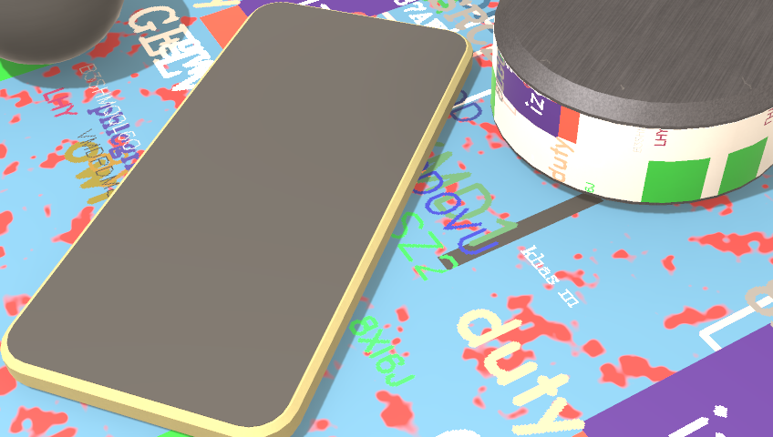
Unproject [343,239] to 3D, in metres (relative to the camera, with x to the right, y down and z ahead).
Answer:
(-0.011, 0.005, 0.256)

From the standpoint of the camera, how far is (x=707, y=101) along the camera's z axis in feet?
0.808

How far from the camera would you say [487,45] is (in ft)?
1.065

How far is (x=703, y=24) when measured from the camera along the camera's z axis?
269 millimetres

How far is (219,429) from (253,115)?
0.105m

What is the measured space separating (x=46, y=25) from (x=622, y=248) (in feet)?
0.576

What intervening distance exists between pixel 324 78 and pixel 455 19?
5.8 centimetres

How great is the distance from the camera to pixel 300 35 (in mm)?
319

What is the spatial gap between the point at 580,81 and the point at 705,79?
0.101 ft

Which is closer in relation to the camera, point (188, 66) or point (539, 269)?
point (539, 269)

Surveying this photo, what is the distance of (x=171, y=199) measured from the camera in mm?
268

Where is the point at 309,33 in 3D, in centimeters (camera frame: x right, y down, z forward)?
(-2.4, -5.8, 31.9)

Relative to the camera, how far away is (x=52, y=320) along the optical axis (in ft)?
0.790

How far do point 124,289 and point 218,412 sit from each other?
0.045 m

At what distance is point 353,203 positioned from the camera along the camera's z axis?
26.5cm

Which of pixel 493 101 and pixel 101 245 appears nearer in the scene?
pixel 101 245

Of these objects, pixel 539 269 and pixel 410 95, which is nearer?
pixel 539 269

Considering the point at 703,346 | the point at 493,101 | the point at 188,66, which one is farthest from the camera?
the point at 188,66

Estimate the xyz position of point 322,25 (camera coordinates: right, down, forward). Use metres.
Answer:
(-0.020, -0.061, 0.322)

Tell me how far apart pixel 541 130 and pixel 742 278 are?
2.47 inches

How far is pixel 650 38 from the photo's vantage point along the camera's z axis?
0.265 m

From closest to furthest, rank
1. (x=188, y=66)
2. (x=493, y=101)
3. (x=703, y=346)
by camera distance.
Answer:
(x=703, y=346) → (x=493, y=101) → (x=188, y=66)

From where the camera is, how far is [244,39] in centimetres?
31.8
